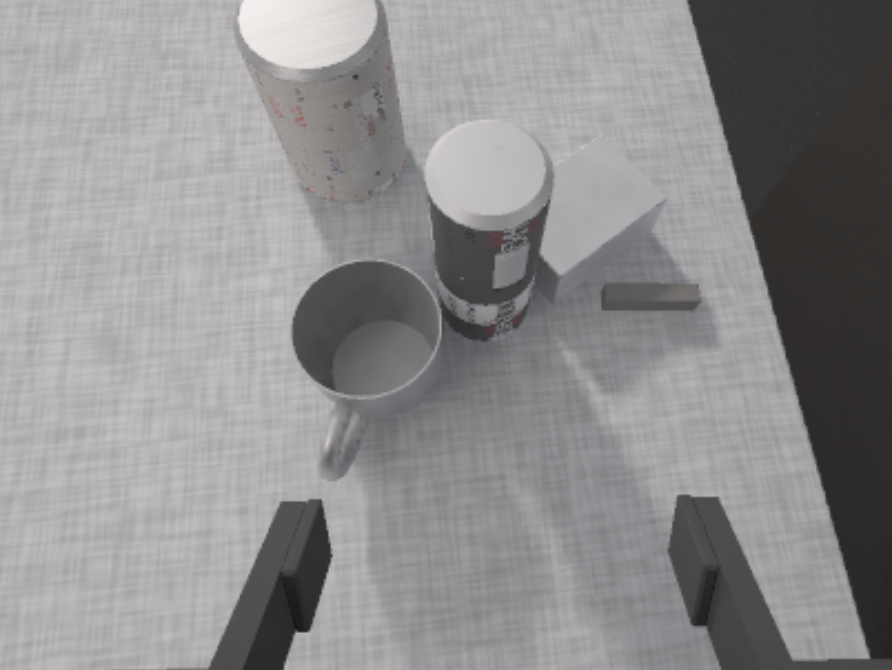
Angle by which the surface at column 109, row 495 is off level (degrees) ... 0
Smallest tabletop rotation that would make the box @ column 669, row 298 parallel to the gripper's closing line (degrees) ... 0
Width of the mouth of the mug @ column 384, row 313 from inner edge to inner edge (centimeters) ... 7.0
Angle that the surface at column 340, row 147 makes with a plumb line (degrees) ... 0
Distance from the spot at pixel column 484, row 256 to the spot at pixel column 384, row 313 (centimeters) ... 11.4
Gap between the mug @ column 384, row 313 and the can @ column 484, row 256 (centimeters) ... 0.9
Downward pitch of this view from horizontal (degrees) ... 69
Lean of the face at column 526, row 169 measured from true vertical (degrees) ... 90
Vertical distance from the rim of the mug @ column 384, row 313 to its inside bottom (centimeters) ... 6.3
